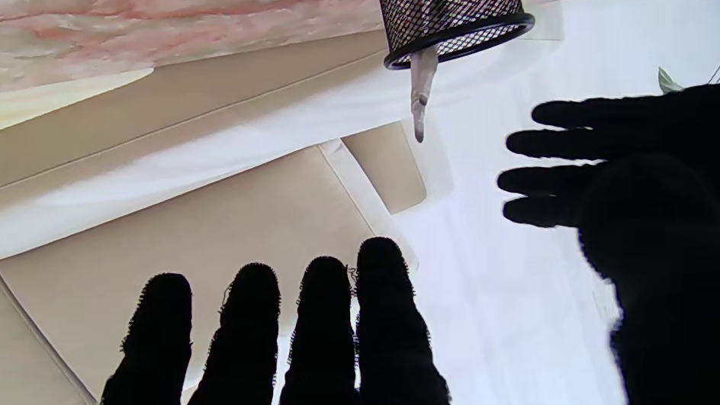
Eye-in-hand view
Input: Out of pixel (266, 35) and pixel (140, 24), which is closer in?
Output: pixel (140, 24)
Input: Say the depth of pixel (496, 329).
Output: 61.8 cm
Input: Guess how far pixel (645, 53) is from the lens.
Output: 76.3 cm
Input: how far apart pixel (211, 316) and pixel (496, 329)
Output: 39.7 cm
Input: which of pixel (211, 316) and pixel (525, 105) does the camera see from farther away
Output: pixel (525, 105)
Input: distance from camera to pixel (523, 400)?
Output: 63.0 cm
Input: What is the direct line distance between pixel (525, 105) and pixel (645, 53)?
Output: 27.2 cm
